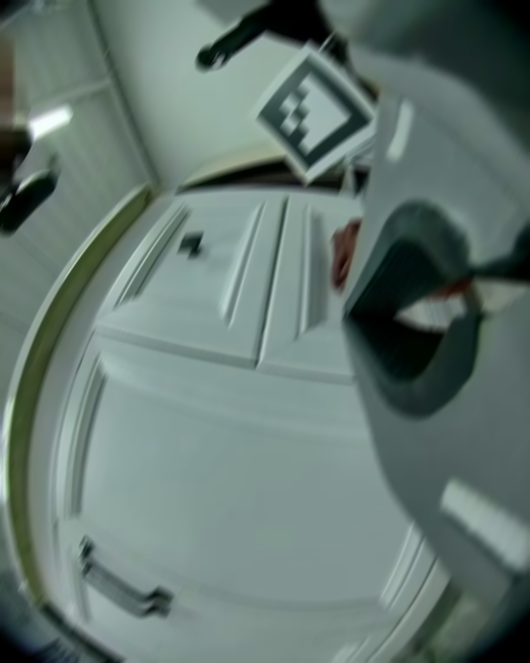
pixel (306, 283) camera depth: 185 millimetres
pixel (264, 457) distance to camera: 130 millimetres
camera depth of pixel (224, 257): 216 millimetres
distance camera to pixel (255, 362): 158 millimetres
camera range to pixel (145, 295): 197 millimetres
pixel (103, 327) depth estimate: 175 millimetres
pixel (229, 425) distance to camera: 141 millimetres
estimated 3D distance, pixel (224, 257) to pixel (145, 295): 115 millimetres
